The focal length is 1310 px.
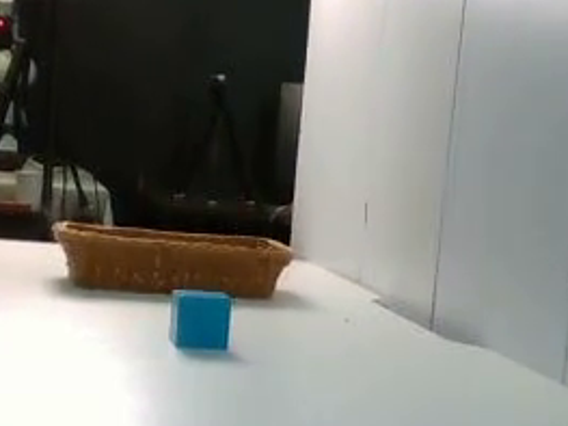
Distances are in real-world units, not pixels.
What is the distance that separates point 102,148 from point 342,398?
3305 mm

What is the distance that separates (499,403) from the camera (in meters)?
1.09

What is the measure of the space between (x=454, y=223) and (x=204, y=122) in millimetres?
2873

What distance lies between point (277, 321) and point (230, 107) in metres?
2.96

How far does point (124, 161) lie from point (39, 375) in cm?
328.3

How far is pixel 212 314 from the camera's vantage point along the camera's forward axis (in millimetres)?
1255

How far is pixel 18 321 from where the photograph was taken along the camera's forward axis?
4.287 ft

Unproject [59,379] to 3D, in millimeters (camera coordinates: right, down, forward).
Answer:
(-173, 129, 1029)

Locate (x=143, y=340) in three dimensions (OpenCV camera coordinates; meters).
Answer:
(-0.132, 0.120, 1.253)

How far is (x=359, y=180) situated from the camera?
1999 millimetres

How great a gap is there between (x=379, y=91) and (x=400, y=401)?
0.94 m

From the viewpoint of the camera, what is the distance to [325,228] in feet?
7.19

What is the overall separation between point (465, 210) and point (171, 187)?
2.90 m

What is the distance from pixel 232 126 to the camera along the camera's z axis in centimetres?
435.1

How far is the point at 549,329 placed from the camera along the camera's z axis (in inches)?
49.05

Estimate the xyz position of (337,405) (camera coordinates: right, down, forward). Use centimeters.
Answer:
(4.1, 15.0, 102.4)

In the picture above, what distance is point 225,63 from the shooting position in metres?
4.37

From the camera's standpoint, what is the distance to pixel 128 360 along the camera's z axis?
3.745 ft

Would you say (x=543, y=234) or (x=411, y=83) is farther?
(x=411, y=83)
